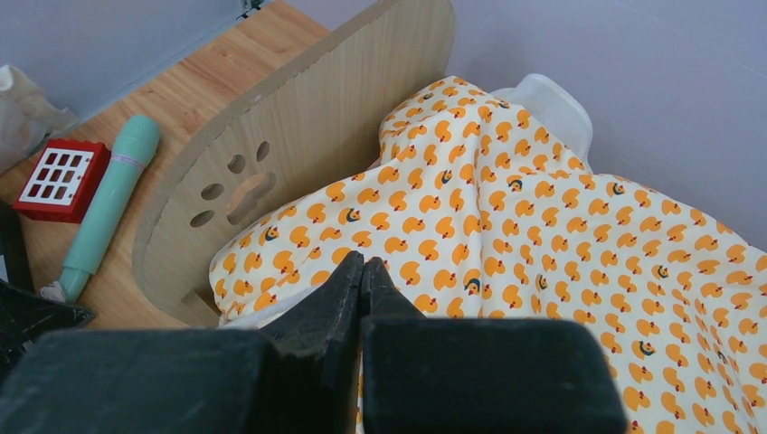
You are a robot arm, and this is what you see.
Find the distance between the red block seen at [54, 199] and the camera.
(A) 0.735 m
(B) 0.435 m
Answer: (B) 0.435 m
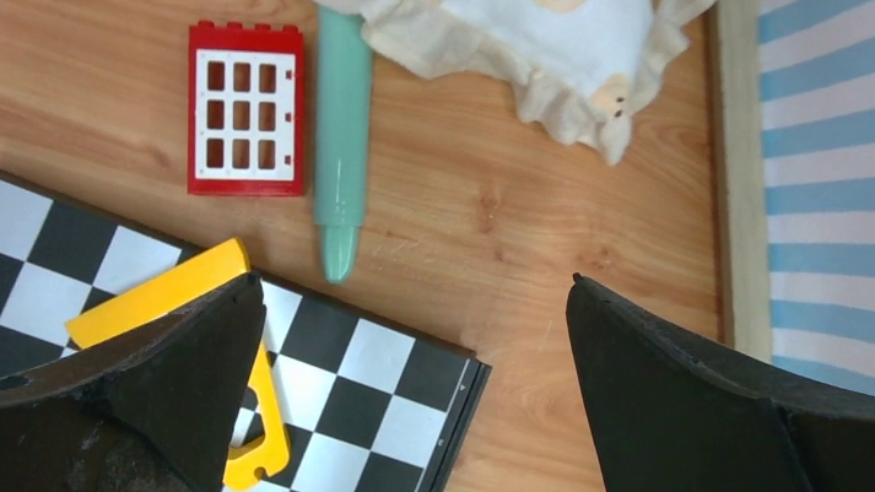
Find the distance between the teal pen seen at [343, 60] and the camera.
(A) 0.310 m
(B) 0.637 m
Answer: (A) 0.310 m
